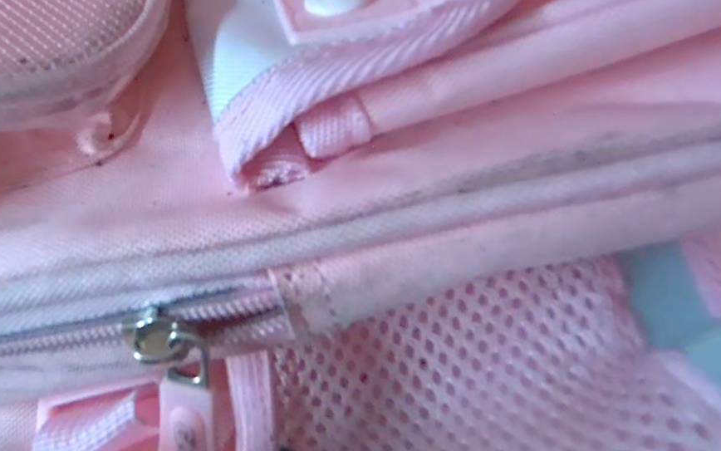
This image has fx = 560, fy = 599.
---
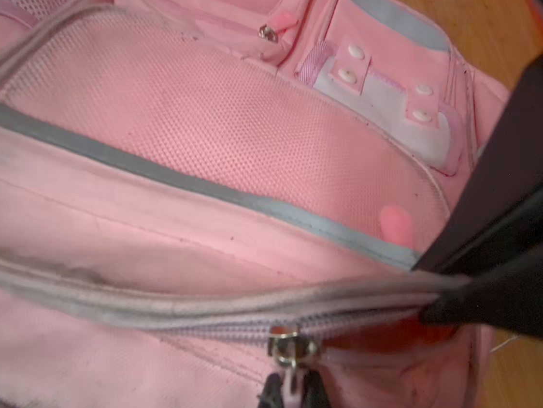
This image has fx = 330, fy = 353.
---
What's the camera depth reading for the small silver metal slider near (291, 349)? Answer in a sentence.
By my estimate, the small silver metal slider near (291, 349) is 9.0 centimeters from the camera.
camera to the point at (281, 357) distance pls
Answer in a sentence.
The estimated depth of the point at (281, 357) from the camera is 8.9 centimeters.
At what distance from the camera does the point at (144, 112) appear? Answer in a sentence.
Measured from the camera, the point at (144, 112) is 13.0 centimeters away.
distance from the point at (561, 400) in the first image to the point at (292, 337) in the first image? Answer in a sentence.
In the real scene, the point at (561, 400) in the first image and the point at (292, 337) in the first image are separated by 4.5 centimeters, point to point.
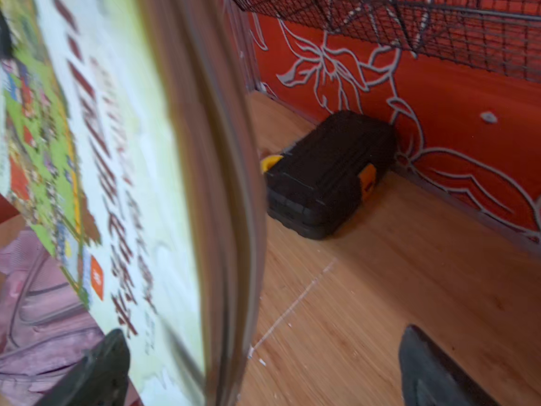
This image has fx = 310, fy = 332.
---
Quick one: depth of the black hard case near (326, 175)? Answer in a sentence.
The estimated depth of the black hard case near (326, 175) from the camera is 49.4 centimeters.
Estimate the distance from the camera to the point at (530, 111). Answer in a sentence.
Looking through the camera, the point at (530, 111) is about 36.7 centimeters away.
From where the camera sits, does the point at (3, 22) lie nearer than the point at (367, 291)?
Yes.
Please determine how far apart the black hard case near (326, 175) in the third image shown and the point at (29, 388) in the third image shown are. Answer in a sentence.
Measured in 3D, the distance from the black hard case near (326, 175) in the third image shown to the point at (29, 388) in the third image shown is 45.0 centimeters.
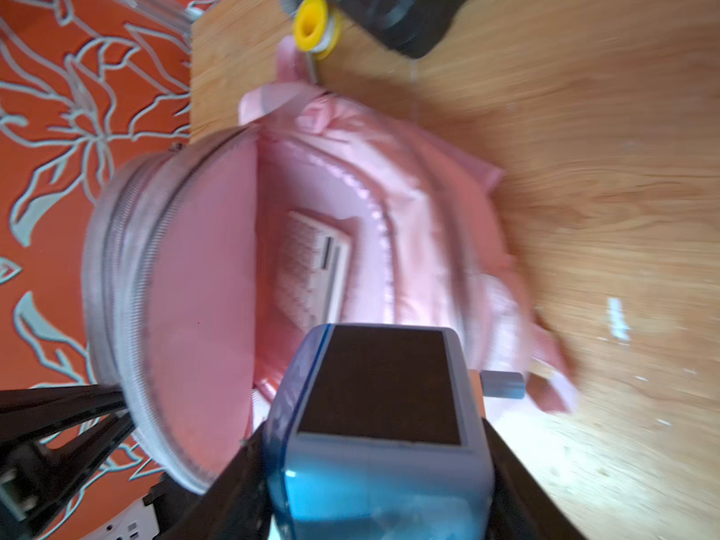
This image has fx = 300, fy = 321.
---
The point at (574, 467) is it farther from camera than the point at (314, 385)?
Yes.
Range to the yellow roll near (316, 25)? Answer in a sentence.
The depth at the yellow roll near (316, 25) is 35.7 centimeters.
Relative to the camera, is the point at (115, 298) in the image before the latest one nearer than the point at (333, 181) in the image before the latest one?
Yes.
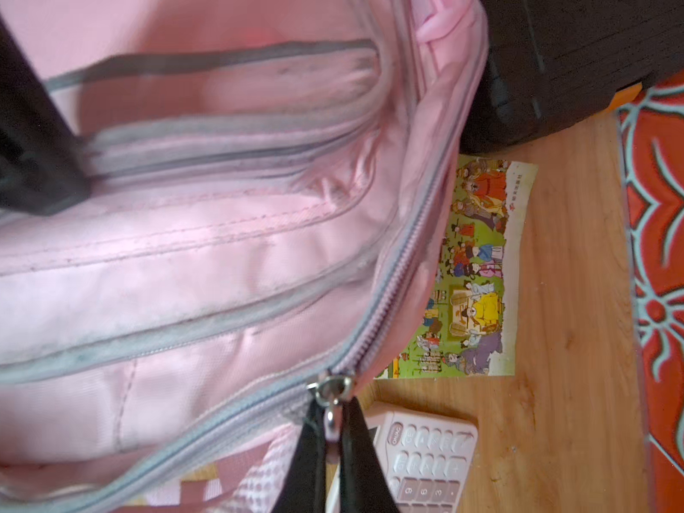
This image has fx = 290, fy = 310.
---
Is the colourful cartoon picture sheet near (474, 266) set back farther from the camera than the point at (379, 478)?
Yes.
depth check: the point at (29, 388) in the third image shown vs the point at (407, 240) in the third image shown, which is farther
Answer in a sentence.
From the camera's viewpoint, the farther of the point at (29, 388) in the third image shown and the point at (407, 240) in the third image shown is the point at (407, 240) in the third image shown.
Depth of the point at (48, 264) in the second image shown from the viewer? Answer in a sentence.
Measured from the camera, the point at (48, 264) in the second image shown is 10.4 centimeters away.
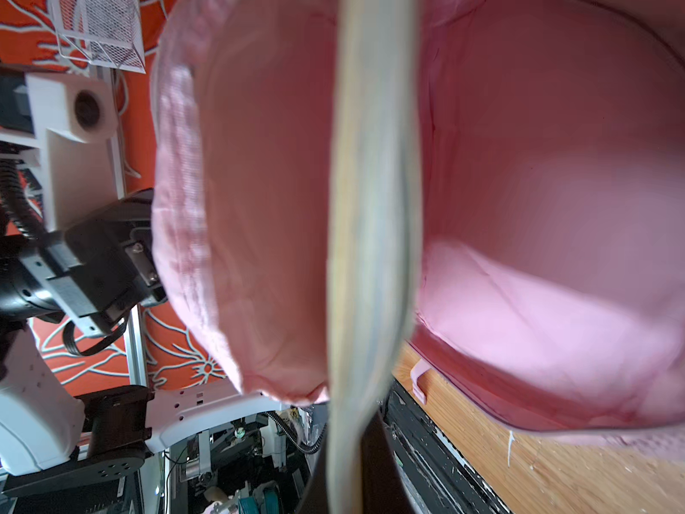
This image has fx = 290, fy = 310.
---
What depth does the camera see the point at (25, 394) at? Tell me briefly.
The depth at the point at (25, 394) is 27.6 centimeters.
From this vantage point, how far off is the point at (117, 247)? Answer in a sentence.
From the viewpoint of this photo, the point at (117, 247) is 19.1 centimeters away.
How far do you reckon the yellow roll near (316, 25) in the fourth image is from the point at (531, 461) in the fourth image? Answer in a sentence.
distance from the yellow roll near (316, 25) in the fourth image to the point at (531, 461) in the fourth image is roughly 47.9 centimeters
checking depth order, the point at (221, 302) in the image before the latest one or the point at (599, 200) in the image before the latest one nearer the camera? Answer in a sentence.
Looking at the point at (221, 302) in the image before the latest one and the point at (599, 200) in the image before the latest one, what sits nearer the lens is the point at (221, 302) in the image before the latest one.
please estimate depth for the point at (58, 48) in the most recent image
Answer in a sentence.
From where the picture was taken, the point at (58, 48) in the most recent image is about 53.0 centimeters away.
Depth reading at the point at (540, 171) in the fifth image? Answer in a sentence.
From the lens, the point at (540, 171) in the fifth image is about 29.5 centimeters away.
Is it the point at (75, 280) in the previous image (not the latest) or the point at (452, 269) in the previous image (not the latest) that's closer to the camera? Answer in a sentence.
Between the point at (75, 280) in the previous image (not the latest) and the point at (452, 269) in the previous image (not the latest), the one more in the foreground is the point at (75, 280) in the previous image (not the latest).
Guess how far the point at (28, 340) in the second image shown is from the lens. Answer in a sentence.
The point at (28, 340) in the second image shown has a depth from the camera of 9.8 centimeters.
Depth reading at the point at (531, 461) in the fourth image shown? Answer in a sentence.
Relative to the camera, the point at (531, 461) in the fourth image shown sits at a depth of 24.9 centimeters.
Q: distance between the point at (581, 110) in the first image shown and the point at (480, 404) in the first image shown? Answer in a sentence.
The distance separating the point at (581, 110) in the first image shown and the point at (480, 404) in the first image shown is roughly 4.9 centimeters.
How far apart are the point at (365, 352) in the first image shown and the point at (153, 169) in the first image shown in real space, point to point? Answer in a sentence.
A string stretched from the point at (365, 352) in the first image shown to the point at (153, 169) in the first image shown would measure 5.2 centimeters.
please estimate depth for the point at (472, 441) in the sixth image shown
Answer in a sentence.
The point at (472, 441) in the sixth image shown has a depth from the camera of 32.0 centimeters.
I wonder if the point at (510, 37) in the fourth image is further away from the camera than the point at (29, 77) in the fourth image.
No.
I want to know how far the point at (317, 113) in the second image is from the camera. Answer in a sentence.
From the lens, the point at (317, 113) in the second image is about 15.7 centimeters away.
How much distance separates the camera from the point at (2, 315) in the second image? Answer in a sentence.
The z-distance from the camera to the point at (2, 315) in the second image is 10.0 centimeters.
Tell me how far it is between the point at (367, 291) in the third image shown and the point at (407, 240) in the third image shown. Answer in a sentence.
As the crow flies, the point at (367, 291) in the third image shown to the point at (407, 240) in the third image shown is 10.0 centimeters.
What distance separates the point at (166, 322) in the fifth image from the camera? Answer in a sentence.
The point at (166, 322) in the fifth image sits 9.4 centimeters from the camera.
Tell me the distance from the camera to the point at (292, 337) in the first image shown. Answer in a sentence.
The image puts the point at (292, 337) in the first image shown at a depth of 9.9 centimeters.
